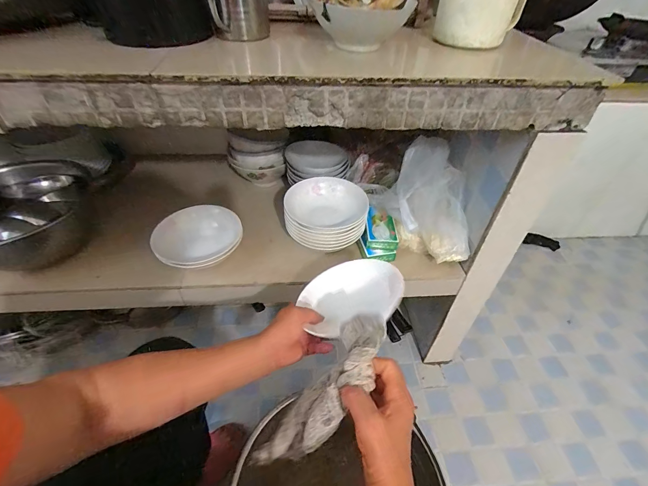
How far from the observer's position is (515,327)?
988 millimetres

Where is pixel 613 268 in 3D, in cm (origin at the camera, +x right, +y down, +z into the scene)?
(111.6, 9.8, 120.6)

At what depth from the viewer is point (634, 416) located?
811mm

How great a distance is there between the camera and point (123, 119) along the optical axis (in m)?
0.408

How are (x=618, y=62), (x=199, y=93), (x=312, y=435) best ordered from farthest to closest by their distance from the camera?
(x=618, y=62)
(x=199, y=93)
(x=312, y=435)

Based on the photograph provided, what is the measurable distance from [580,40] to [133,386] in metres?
1.765

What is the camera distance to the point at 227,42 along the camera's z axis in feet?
1.577

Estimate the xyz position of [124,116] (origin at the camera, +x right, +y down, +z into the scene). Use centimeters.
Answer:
(-25.9, -16.4, 40.6)

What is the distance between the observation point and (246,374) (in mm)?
405

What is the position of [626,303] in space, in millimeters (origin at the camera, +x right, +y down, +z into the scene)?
(1050, 211, 1087)

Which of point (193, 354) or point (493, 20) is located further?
point (493, 20)

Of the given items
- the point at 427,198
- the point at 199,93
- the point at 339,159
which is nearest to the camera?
the point at 199,93

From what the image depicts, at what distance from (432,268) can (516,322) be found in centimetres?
53.8

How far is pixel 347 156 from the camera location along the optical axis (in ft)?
2.568

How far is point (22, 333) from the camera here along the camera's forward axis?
0.798 meters

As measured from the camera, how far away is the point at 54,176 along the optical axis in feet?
2.296

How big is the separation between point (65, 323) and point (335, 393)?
2.806ft

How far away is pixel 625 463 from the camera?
0.741m

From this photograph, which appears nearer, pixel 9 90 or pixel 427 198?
pixel 9 90

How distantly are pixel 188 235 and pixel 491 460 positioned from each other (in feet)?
2.804

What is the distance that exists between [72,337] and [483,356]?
3.777ft

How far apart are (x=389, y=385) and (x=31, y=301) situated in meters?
0.717
